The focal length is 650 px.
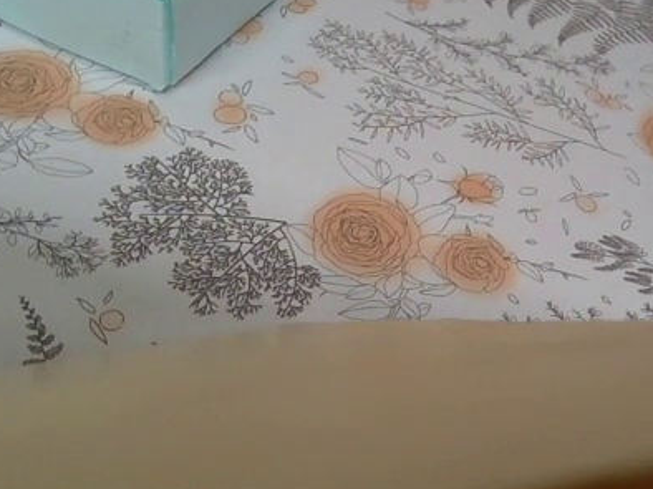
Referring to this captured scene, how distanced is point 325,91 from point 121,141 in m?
0.09

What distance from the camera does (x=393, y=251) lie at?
237mm

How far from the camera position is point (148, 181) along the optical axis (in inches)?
9.63

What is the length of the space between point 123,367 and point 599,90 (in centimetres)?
25.5

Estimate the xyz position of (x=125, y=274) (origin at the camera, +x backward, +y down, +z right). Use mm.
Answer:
(-220, 10, -65)

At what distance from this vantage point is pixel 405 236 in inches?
9.53

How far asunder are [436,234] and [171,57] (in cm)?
12.4

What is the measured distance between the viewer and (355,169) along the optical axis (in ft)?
0.85

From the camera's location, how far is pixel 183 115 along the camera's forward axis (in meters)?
0.27

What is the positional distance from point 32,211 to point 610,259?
8.37 inches

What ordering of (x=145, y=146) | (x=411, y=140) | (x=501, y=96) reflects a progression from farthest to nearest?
(x=501, y=96), (x=411, y=140), (x=145, y=146)

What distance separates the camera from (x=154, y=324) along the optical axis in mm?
209

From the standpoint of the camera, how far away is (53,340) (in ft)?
0.67

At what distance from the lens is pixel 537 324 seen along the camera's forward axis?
0.22 metres

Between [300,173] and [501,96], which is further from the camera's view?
[501,96]

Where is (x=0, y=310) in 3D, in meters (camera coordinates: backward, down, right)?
(-0.207, 0.020, -0.098)

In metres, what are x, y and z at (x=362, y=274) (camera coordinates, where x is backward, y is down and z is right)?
(-0.229, 0.011, 0.013)

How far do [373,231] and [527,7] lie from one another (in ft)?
0.63

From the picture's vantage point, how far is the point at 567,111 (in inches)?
11.80

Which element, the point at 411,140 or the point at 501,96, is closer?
the point at 411,140

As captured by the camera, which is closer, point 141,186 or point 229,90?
point 141,186

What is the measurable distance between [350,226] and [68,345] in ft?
0.33

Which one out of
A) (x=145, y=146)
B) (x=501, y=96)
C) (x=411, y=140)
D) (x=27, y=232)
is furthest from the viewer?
(x=501, y=96)
